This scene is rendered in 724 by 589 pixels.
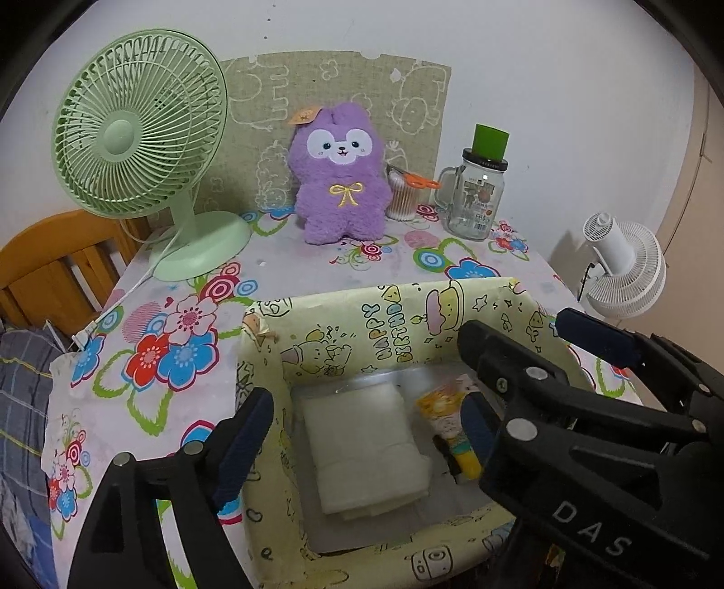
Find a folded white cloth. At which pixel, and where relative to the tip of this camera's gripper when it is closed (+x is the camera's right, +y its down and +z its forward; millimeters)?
[362, 449], offset (-1, 50, 34)

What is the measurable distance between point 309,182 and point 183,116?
199 mm

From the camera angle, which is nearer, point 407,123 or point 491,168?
point 491,168

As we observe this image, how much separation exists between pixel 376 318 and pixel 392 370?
0.061 m

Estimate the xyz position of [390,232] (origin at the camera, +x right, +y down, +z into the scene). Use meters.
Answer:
(0.038, -0.130, 0.413)

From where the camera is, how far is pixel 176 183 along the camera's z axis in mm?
220

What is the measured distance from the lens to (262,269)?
33.5 centimetres

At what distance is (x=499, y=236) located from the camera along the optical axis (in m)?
0.443

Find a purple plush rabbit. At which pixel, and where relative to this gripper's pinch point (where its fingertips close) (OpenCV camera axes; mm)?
(342, 175), offset (-30, -220, 200)

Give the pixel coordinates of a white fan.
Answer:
(625, 267)

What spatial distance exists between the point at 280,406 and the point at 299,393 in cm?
4.8

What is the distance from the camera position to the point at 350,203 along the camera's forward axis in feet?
1.135

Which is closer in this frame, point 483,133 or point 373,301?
point 373,301

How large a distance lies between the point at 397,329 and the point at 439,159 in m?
0.409

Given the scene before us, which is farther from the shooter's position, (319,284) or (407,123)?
(407,123)

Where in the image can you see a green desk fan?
(140, 136)

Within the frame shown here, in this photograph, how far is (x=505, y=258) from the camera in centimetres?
39.4

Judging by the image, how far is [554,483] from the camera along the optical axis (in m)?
0.041

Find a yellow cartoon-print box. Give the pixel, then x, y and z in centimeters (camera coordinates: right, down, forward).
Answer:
(344,331), at (-1.3, 0.9, 17.9)

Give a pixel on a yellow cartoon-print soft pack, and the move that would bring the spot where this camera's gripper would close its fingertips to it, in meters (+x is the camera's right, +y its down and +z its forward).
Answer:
(453, 422), offset (0.060, 0.037, 0.044)

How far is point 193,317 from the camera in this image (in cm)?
27.1

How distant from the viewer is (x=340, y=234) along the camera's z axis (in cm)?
37.2

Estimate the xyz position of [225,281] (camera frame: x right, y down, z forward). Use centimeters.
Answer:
(-17.4, -4.4, 31.5)
